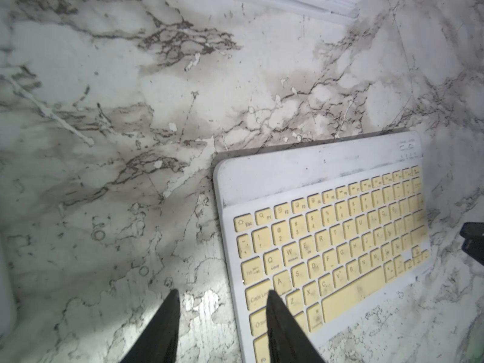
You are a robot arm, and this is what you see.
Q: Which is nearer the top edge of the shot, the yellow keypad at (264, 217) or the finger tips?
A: the yellow keypad at (264, 217)
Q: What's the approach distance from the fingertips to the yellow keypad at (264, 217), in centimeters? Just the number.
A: 5.6
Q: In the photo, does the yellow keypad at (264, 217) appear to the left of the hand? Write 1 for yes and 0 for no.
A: 0
